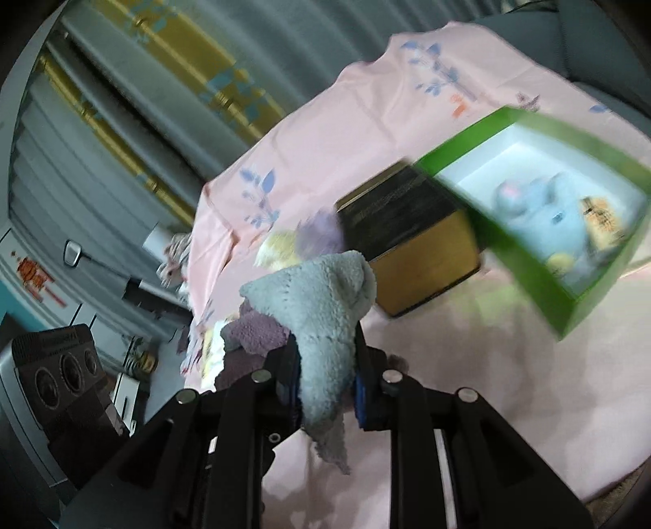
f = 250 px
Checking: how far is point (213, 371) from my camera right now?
31 cm
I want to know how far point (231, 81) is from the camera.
76 cm
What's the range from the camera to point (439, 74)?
39 cm
